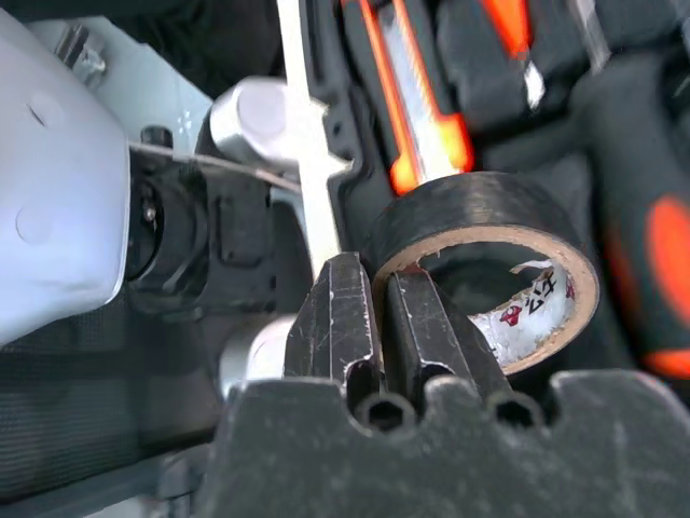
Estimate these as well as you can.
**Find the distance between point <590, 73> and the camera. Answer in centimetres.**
13.0 centimetres

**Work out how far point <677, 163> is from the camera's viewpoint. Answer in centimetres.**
11.4 centimetres

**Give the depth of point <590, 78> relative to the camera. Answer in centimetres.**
13.0 centimetres

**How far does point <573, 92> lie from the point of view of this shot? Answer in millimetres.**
135 millimetres

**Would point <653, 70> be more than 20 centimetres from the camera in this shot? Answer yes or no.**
no

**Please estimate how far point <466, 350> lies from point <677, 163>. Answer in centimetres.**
9.6 centimetres

